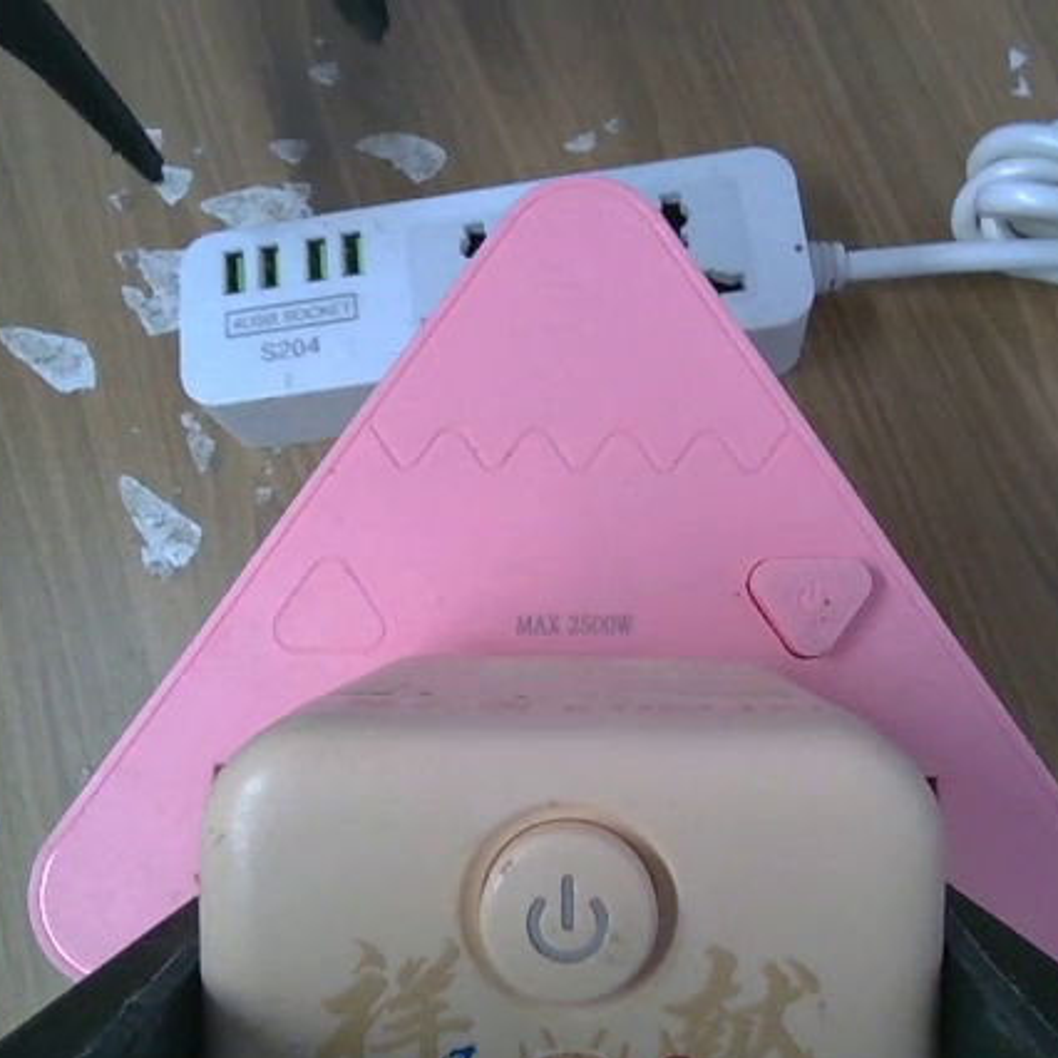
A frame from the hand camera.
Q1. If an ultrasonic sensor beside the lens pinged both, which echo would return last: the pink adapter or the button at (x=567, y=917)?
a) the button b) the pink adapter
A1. b) the pink adapter

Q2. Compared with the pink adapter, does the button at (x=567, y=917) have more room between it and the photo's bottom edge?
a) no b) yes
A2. a) no

